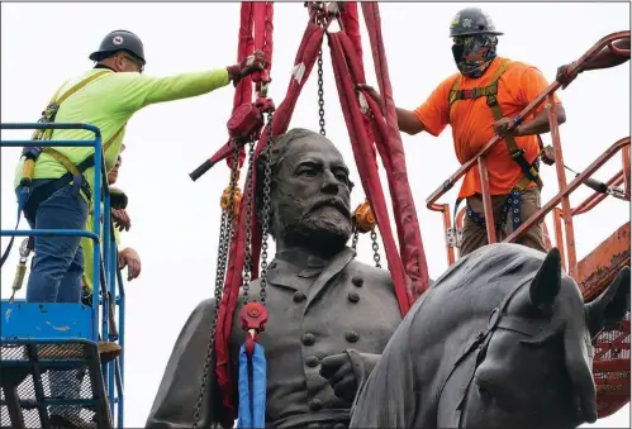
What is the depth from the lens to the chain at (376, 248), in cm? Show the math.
Edges: (373, 229), (378, 267)
Real span across the line of sight ≈ 24.9 cm
Span in pixels = √((378 - 373)² + (267 - 229)²) = 38 px
Focal length ≈ 2220 px
Distance from the camera = focal length · real span / span in pixels = 2220 · 24.9 / 38 = 1454.7 cm
